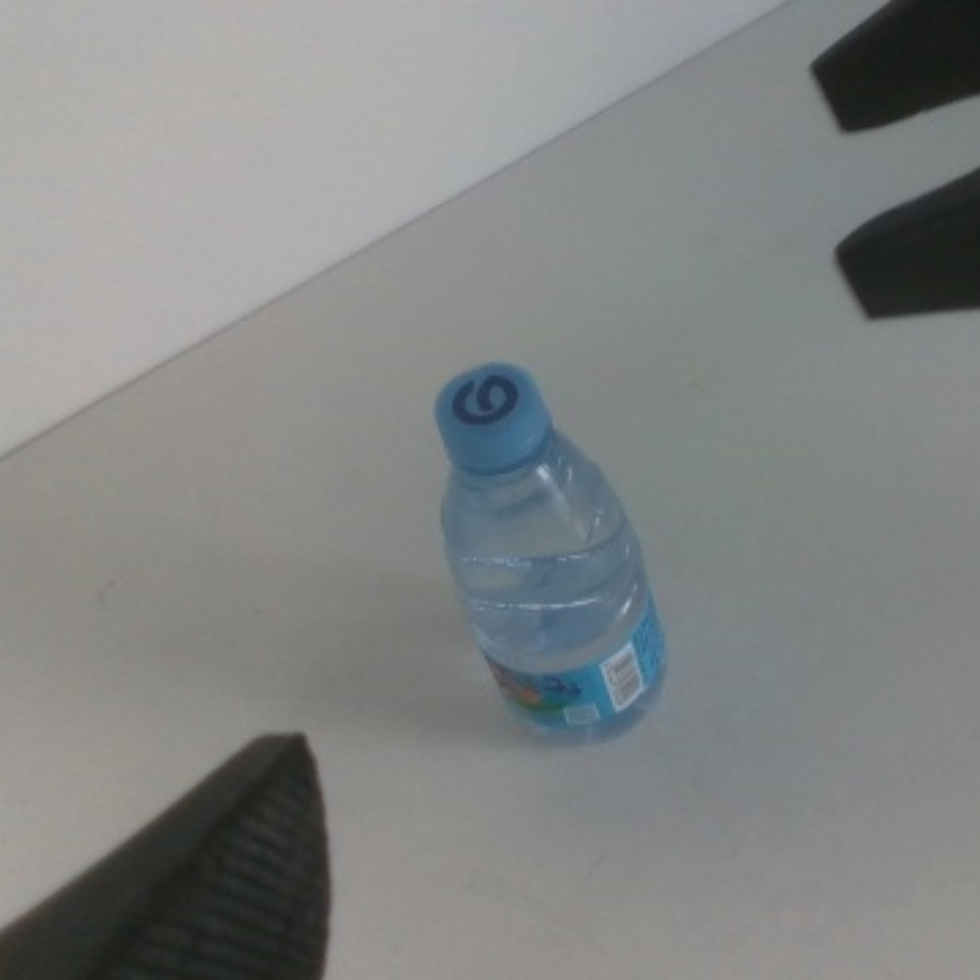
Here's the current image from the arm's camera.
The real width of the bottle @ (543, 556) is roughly 6 centimetres.
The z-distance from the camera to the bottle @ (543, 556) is 38 centimetres.
